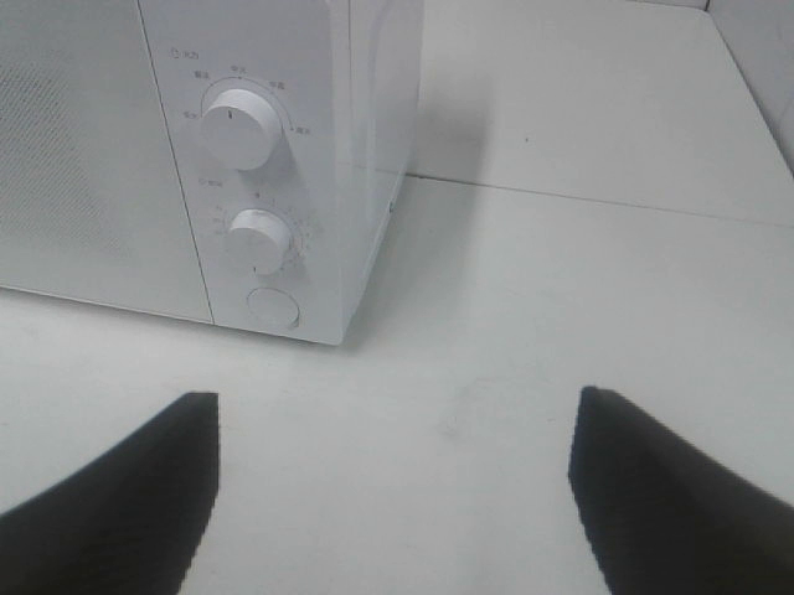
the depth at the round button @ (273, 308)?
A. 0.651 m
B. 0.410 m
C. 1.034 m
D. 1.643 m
B
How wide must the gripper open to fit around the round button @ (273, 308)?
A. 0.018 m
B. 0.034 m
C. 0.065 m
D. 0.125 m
B
